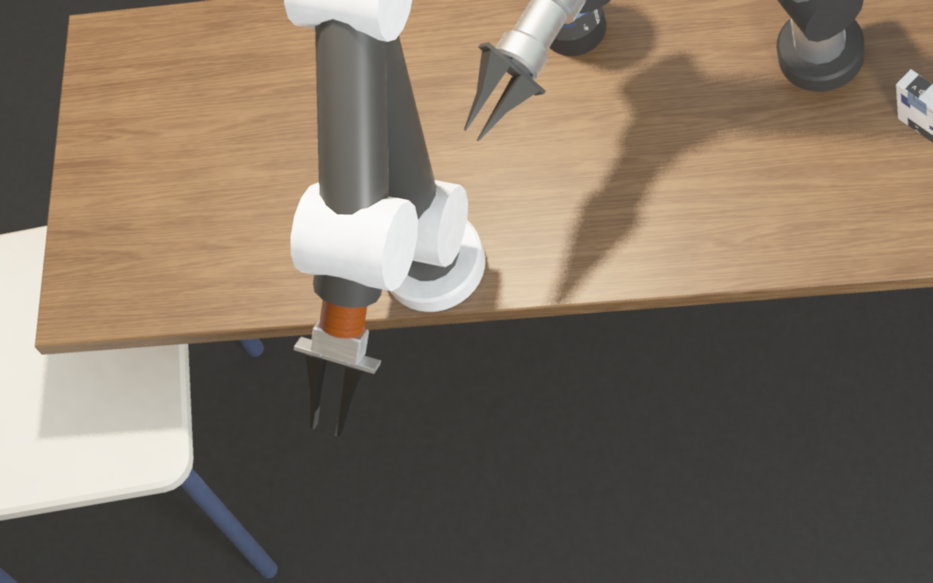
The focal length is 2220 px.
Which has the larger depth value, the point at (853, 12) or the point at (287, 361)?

point at (287, 361)

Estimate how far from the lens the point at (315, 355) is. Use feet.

8.4

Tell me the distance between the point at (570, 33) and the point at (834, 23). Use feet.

1.2

